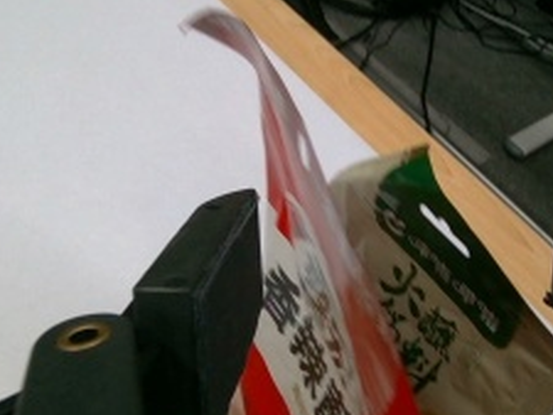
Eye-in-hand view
### Which of these is closer to the viewer: pixel (x=165, y=227) or pixel (x=364, y=55)?
Pixel (x=165, y=227).

### Which is closest to the camera between pixel (x=428, y=359) and pixel (x=362, y=23)?
Pixel (x=428, y=359).

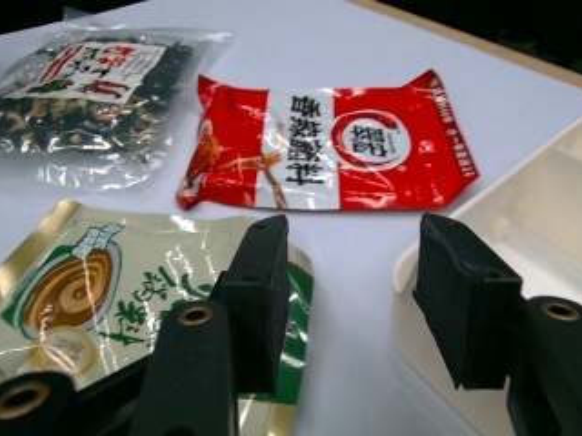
### Which of these is closer to the viewer: pixel (x=17, y=398) or pixel (x=260, y=227)?
Pixel (x=17, y=398).

### Which is closest to the camera between pixel (x=446, y=326) and pixel (x=66, y=51)?
Pixel (x=446, y=326).

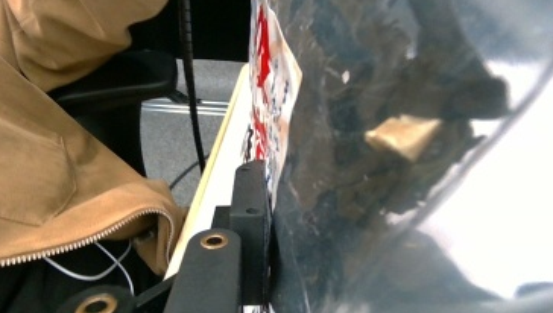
### Which of these is closer to the viewer: pixel (x=113, y=183) or pixel (x=149, y=224)?
Pixel (x=149, y=224).

### Which is closest to the camera between pixel (x=169, y=243) and pixel (x=190, y=161)?
Pixel (x=169, y=243).

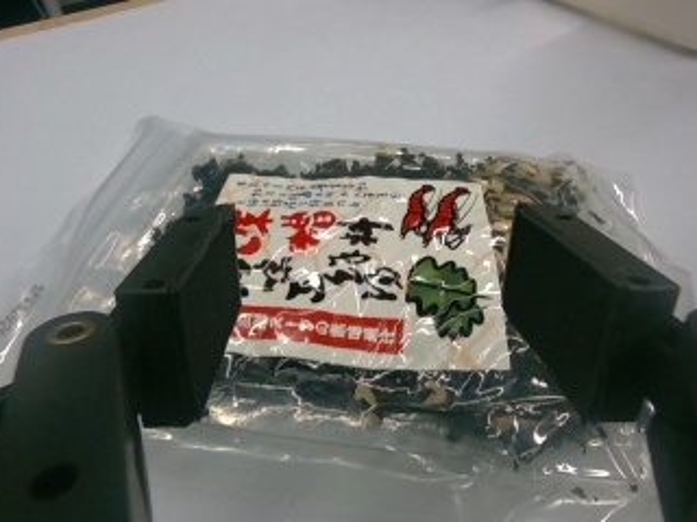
### Which of these is closer to the viewer: pixel (x=652, y=27) or pixel (x=582, y=473)?
Pixel (x=582, y=473).

### Which is closest to the camera between pixel (x=423, y=209) and pixel (x=214, y=164)?
Pixel (x=423, y=209).

